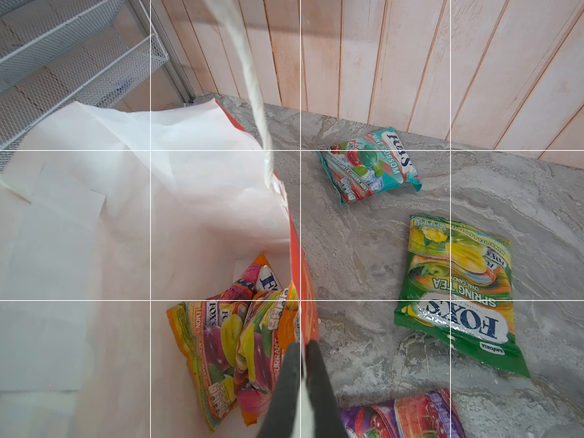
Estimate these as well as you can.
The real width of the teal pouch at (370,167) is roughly 13.3 cm.
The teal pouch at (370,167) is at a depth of 39.9 cm.
